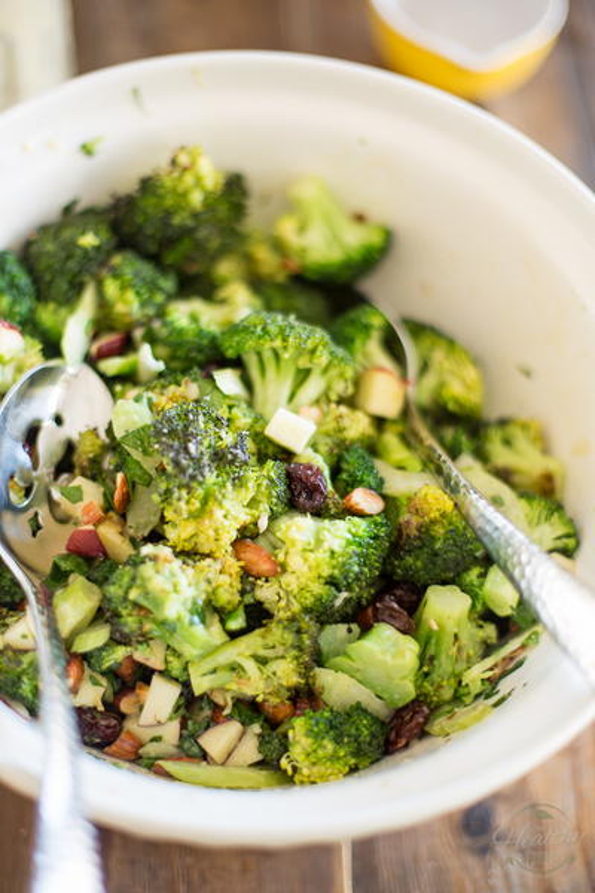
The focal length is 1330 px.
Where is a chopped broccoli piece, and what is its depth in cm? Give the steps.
Position in the image: (323, 564)
Opposite edges: (255, 594), (388, 536)
Size in the image = sqrt((388 - 255)**2 + (594 - 536)**2) = 145 px
Real size ~ 4.2 cm
Depth = focal length * real size / size in the image = 1330 * 4.2 / 145 = 38.5 cm
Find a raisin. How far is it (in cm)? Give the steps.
Position in the image: (406, 725)
Opposite edges: (387, 752), (423, 703)
Size in the image = sqrt((423 - 387)**2 + (752 - 703)**2) = 61 px
Real size ~ 1.7 cm
Depth = focal length * real size / size in the image = 1330 * 1.7 / 61 = 37.1 cm
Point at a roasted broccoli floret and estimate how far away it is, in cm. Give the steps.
Position in the image: (289, 362)
Opposite edges: (223, 334), (351, 389)
Size in the image = sqrt((351 - 223)**2 + (389 - 334)**2) = 139 px
Real size ~ 4.4 cm
Depth = focal length * real size / size in the image = 1330 * 4.4 / 139 = 42.1 cm
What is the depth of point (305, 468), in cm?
39.6
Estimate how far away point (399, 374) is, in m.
0.446
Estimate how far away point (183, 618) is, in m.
0.367
